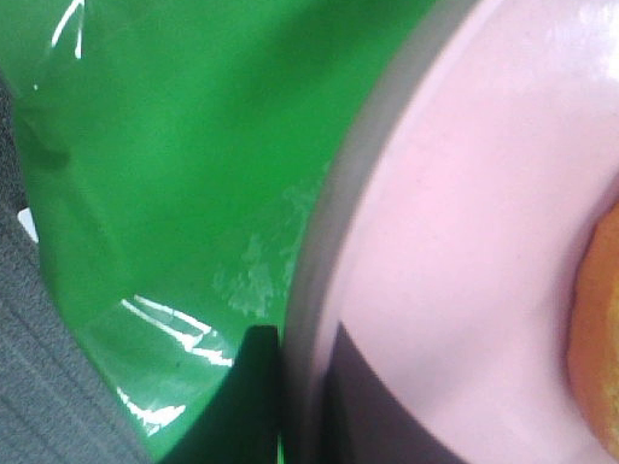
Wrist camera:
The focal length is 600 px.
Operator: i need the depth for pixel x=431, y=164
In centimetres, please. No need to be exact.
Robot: Pixel x=431, y=164 lies at roughly 12 centimetres from the camera.
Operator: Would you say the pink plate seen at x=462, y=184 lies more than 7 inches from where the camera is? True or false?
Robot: false
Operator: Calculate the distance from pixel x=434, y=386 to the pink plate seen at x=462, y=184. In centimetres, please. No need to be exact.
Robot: A straight line from pixel x=434, y=386 to the pink plate seen at x=462, y=184 would be 5 centimetres long.
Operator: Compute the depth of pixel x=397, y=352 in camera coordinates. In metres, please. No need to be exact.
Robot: From the lens, pixel x=397, y=352 is about 0.13 metres away.
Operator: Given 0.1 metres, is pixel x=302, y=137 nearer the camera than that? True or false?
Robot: false
